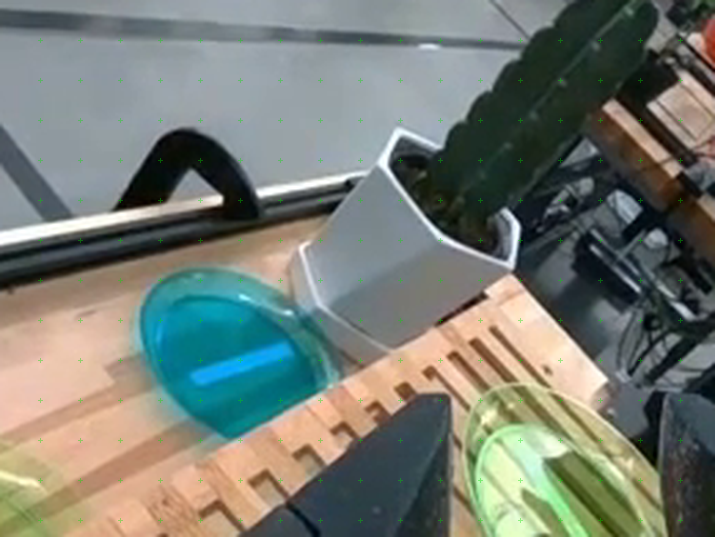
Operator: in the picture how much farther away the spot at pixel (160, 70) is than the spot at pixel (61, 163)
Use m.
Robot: The spot at pixel (160, 70) is farther by 0.53 m.
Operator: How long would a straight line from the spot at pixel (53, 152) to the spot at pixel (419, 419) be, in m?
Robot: The distance is about 2.20 m.
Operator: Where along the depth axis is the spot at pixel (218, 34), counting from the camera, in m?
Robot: 3.03 m from the camera.
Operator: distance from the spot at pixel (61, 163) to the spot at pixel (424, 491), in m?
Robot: It comes to 2.20 m.
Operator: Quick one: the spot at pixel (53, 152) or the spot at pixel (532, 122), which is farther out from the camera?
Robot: Probably the spot at pixel (53, 152).
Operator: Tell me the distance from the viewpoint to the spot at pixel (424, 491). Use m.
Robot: That's 0.08 m.
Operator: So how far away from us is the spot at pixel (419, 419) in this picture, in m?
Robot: Around 0.09 m.
